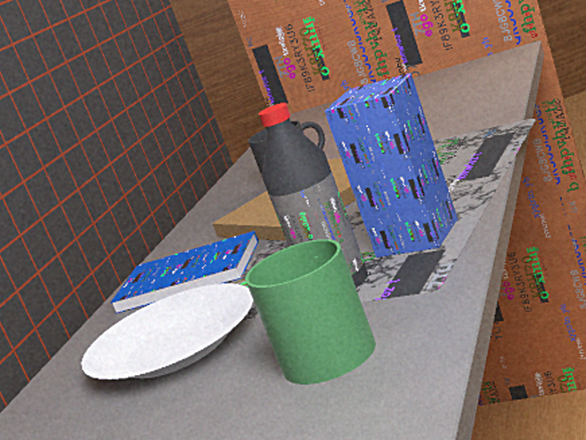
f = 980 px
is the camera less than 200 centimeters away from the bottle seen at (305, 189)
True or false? true
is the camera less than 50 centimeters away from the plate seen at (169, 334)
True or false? false
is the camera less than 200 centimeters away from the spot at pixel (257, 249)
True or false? true
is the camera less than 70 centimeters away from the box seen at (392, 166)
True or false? false
